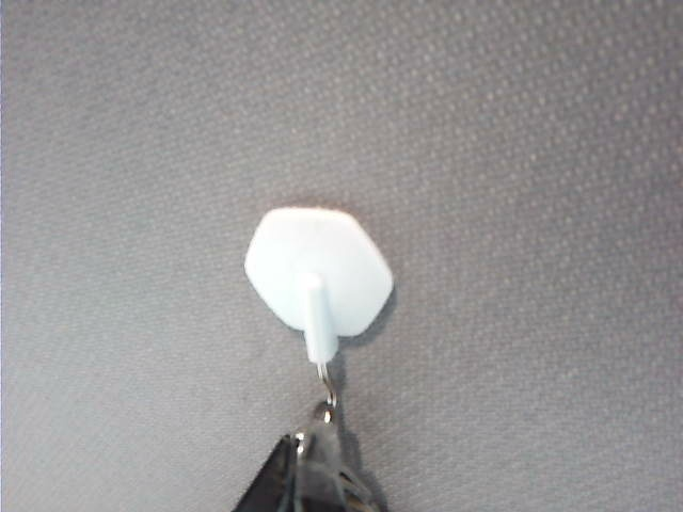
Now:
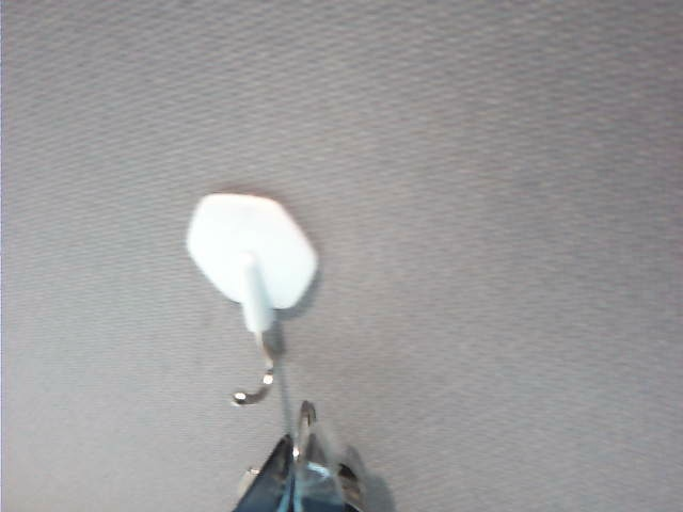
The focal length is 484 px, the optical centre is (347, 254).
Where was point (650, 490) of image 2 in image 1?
out of view
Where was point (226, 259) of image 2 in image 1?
[289, 281]
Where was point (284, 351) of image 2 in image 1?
[346, 385]
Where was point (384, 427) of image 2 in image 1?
[458, 472]
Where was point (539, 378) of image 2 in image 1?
[650, 413]
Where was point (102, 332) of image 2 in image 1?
[142, 366]
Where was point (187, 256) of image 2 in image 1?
[242, 279]
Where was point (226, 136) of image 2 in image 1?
[298, 142]
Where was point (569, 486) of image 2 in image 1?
out of view
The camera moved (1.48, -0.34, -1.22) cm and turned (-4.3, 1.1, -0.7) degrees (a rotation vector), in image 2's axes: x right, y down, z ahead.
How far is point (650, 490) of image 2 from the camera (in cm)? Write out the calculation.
Same point in image 1: out of view, so can't triangulate
Depth by eye ~ 12.7 cm
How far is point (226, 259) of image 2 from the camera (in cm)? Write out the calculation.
Same point in image 1: (289, 281)
Lens distortion: small
Without the rotation = (289, 281) rotated by (4.3, -1.1, 0.7) degrees = (280, 244)
Parallax in x = 280 - 226 = 54 px
Pixels from centre = 280 - 347 = -67 px
Depth = (focal length * move right - pixels from centre * move ahead) / parallax = (484 * 1.48 - (-67) * (-1.22)) / 54 = (716.32 - 81.74) / 54 = 634.58 / 54 = 11.8 cm
